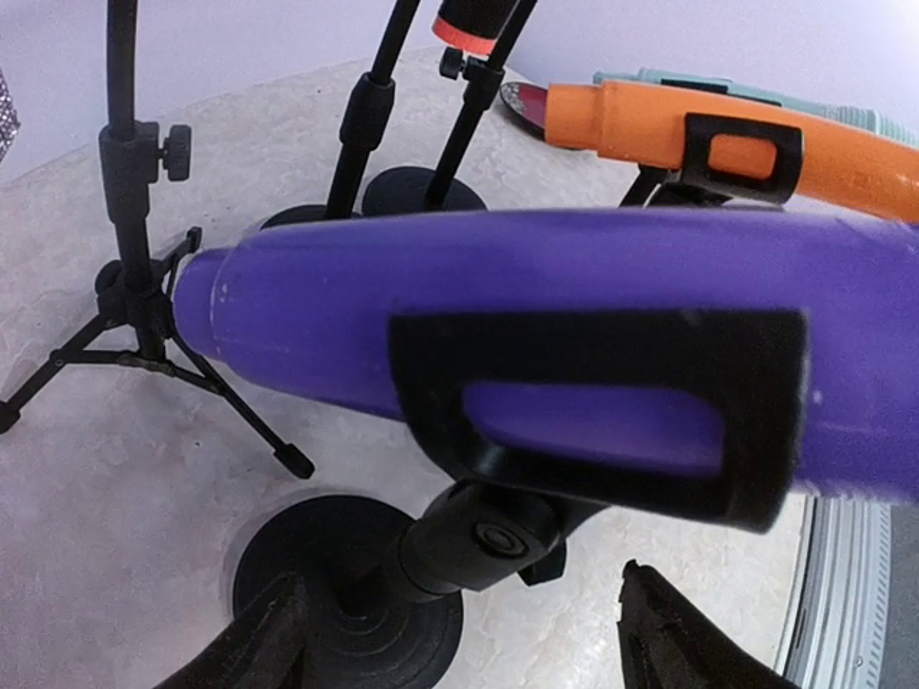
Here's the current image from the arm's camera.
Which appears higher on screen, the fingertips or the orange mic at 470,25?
the orange mic at 470,25

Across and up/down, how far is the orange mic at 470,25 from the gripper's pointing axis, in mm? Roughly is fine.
right 4, up 131

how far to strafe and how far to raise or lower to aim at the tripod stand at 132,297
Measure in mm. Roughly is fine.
left 152, up 19

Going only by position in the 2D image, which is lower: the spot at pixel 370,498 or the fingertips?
the fingertips

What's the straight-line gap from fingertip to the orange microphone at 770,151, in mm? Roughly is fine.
170

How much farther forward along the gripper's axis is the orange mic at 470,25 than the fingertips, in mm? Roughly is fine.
188

